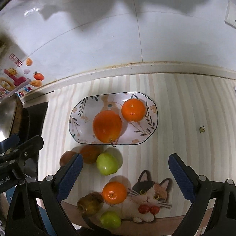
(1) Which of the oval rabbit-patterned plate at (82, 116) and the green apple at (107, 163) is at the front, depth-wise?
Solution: green apple
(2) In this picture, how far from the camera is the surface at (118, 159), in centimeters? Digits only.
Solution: 29.9
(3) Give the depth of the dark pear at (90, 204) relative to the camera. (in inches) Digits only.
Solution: 8.9
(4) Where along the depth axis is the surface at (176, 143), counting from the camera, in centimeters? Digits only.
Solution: 27.4
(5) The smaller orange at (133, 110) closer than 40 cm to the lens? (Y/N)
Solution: Y
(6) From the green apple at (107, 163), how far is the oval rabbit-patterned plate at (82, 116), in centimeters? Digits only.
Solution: 18.9
